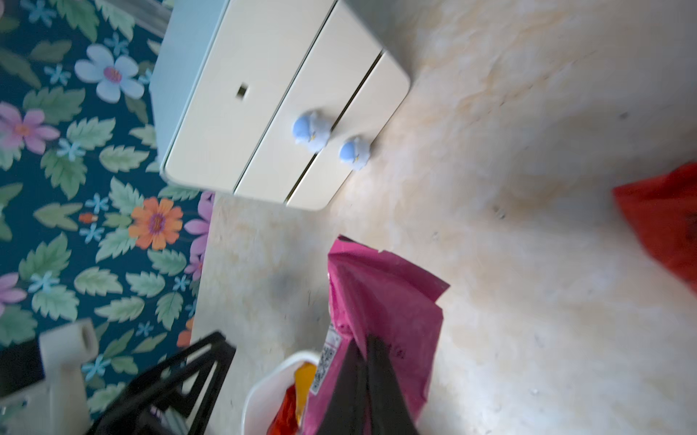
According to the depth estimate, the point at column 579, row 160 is 15.8 centimeters from the camera.
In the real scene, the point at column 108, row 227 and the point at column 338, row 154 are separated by 50.2 centimeters, point to point.
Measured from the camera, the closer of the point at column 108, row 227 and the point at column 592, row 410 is the point at column 592, row 410.
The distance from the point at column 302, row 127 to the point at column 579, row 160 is 19.0 centimeters.
